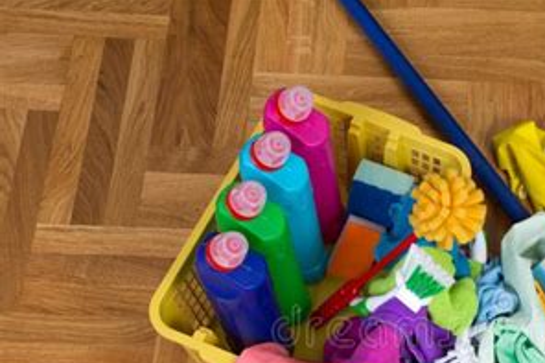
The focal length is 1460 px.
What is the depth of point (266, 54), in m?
2.05
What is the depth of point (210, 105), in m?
2.01
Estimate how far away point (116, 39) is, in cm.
205.1
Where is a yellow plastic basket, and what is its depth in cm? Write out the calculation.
Location: (348, 148)
Edge pixels: (161, 336), (415, 126)
Size in pixels = sqrt((415 - 161)**2 + (336 - 126)**2) = 330 px
Physical size ~ 40.7 cm
Depth = focal length * physical size / size in pixels = 1460 * 40.7 / 330 = 180.1 cm
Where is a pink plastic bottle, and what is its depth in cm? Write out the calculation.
Location: (310, 150)
Edge pixels: (286, 89), (337, 236)
Size in pixels = sqrt((337 - 286)**2 + (236 - 89)**2) = 156 px
Physical size ~ 17.9 cm
Depth = focal length * physical size / size in pixels = 1460 * 17.9 / 156 = 167.5 cm
